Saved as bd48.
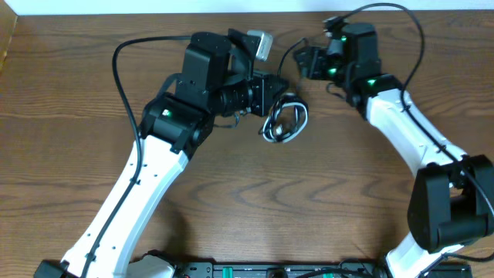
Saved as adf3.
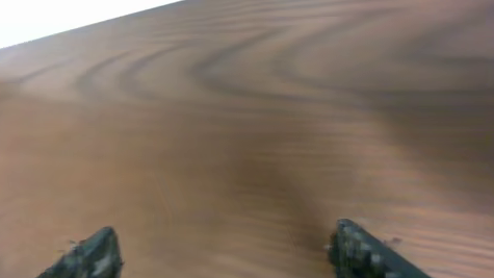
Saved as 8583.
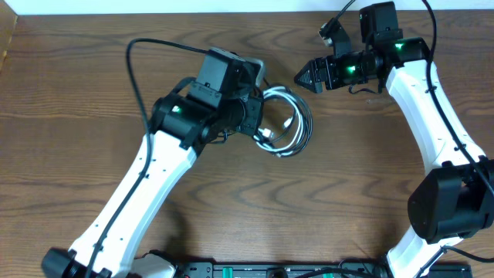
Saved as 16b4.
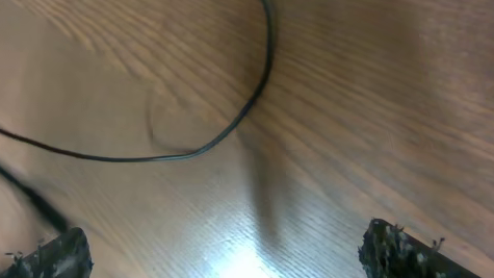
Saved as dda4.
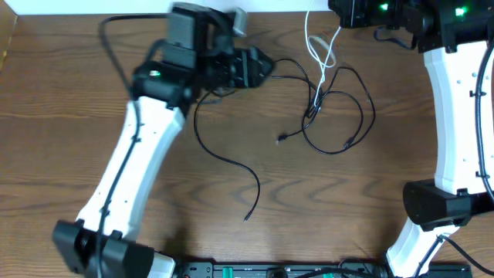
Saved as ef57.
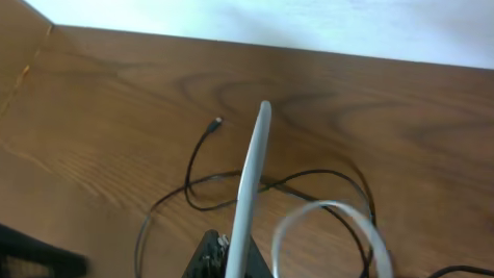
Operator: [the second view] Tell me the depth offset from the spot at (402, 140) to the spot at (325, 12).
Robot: 63 mm
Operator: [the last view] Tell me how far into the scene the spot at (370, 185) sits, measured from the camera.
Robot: 450 mm
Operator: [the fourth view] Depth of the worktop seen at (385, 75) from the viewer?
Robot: 264 mm
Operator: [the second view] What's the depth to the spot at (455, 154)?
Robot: 231 mm
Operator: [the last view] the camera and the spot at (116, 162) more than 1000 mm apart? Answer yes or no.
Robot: no
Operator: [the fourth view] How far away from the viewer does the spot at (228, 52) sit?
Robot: 329 mm
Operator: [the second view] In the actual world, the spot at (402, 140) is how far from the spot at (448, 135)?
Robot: 27 mm
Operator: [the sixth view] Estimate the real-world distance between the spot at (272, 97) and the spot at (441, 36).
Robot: 237 mm
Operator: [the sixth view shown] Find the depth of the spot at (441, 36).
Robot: 423 mm
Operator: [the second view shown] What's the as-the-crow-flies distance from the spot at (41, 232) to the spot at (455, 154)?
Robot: 420 mm
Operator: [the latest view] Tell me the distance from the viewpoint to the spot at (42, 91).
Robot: 803 mm
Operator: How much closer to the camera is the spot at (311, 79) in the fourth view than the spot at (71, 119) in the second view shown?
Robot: 135 mm
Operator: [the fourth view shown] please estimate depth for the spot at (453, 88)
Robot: 244 mm
